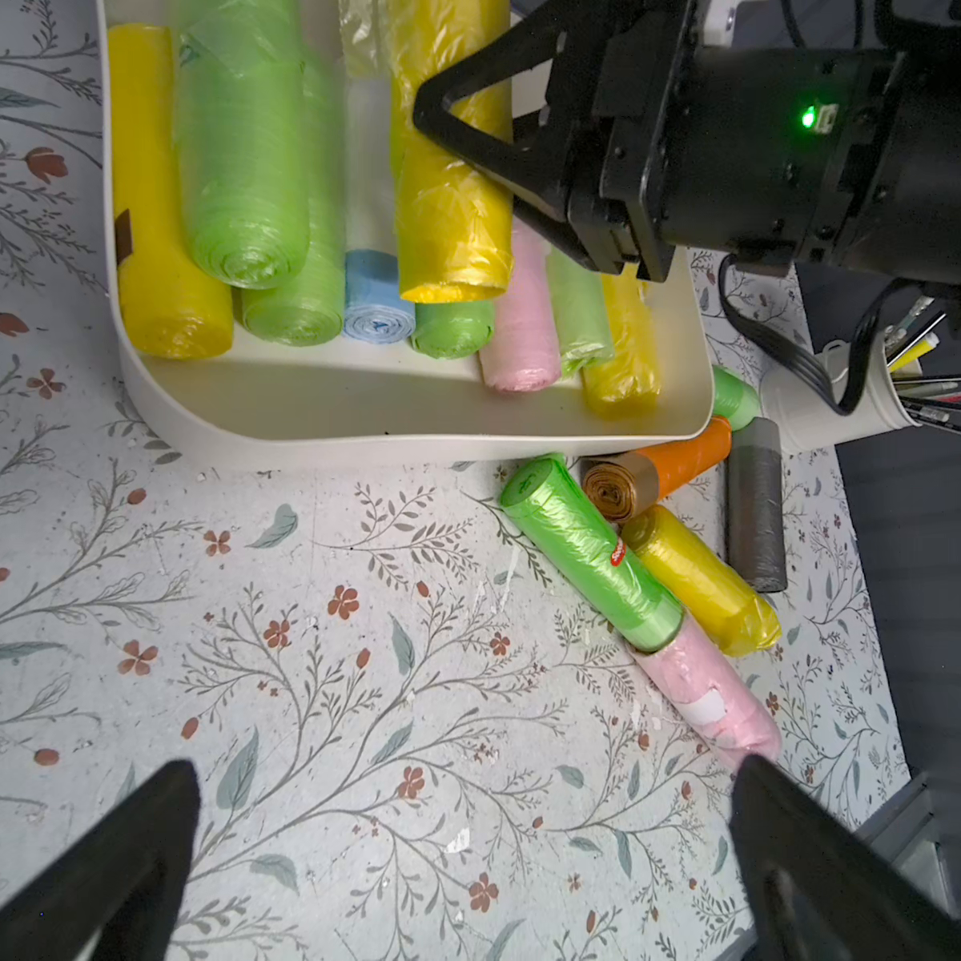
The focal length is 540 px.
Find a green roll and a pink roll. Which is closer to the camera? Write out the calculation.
Green roll: pixel (544, 502), depth ≈ 32.4 cm
Pink roll: pixel (688, 669), depth ≈ 35.7 cm
Comparison: 32.4 < 35.7
Answer: green roll
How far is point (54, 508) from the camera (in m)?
0.221
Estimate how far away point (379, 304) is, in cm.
27.9
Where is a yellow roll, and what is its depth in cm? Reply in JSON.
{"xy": [175, 305], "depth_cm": 22.1}
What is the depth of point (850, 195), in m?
0.154
